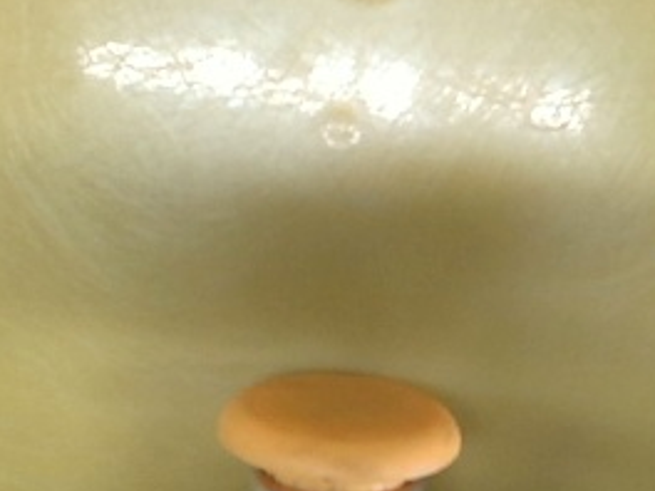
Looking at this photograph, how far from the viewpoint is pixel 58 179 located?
0.566ft

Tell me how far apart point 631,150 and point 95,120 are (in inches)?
3.67

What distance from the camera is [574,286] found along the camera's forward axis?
16.8cm

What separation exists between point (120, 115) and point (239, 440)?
0.198ft

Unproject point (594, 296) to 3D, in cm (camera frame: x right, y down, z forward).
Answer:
(4.7, 0.9, 16.8)

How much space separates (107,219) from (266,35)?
4.2 centimetres

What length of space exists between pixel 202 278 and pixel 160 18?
45 millimetres

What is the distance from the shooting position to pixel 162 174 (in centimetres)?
17.1

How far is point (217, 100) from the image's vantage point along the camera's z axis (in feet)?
0.556

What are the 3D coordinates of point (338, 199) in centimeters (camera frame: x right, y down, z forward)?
(0.2, -0.8, 17.0)

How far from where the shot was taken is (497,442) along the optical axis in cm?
17.1

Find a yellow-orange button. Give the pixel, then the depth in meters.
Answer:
(341, 422), 0.155 meters

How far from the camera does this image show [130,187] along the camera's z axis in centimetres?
17.2

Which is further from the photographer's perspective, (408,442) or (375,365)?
(375,365)

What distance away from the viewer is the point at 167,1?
0.169m

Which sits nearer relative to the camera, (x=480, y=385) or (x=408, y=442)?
(x=408, y=442)

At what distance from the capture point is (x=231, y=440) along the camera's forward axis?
0.510 feet
